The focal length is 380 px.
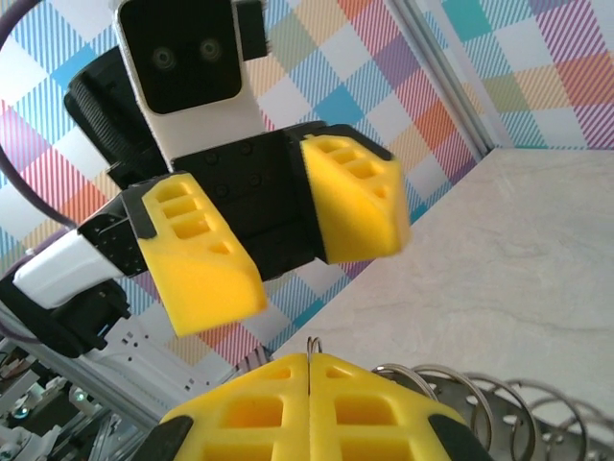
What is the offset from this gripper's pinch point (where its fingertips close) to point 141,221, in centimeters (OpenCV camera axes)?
(-5.2, -3.8, 2.6)

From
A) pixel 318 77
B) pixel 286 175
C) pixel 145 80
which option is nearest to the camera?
pixel 145 80

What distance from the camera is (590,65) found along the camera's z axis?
587 mm

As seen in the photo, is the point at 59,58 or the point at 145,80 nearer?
the point at 145,80

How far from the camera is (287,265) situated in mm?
187

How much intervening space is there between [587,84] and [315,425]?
2.528 feet

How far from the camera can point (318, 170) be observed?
0.496 ft

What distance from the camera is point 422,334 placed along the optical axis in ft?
1.97

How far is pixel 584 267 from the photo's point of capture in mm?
503

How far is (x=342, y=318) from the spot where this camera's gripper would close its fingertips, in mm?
694

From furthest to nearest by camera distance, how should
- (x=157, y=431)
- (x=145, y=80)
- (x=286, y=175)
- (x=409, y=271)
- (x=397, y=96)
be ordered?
(x=397, y=96) > (x=409, y=271) > (x=286, y=175) > (x=145, y=80) > (x=157, y=431)

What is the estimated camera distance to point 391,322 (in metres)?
0.67

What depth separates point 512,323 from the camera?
513mm

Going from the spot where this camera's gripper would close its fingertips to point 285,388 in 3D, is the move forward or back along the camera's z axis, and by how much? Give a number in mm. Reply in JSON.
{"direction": "back", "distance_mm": 20}

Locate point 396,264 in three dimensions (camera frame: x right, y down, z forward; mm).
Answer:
(197, 68, 787)

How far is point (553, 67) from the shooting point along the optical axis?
0.64 meters

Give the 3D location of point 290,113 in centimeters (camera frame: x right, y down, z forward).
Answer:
(-2.6, -24.9, 79.6)

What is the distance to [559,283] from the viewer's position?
0.51m

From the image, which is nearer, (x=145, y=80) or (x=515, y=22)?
(x=145, y=80)

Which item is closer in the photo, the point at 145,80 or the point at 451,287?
the point at 145,80

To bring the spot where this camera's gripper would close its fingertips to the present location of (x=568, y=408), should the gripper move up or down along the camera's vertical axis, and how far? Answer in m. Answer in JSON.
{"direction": "down", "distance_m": 0.152}

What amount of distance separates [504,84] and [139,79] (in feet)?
2.64

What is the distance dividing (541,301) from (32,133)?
0.88m

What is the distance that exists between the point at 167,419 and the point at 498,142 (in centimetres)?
99.8

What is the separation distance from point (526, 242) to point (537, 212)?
71 mm

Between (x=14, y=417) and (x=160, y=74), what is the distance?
4.792 feet

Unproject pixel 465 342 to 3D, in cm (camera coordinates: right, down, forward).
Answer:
(23.4, 15.8, 53.6)
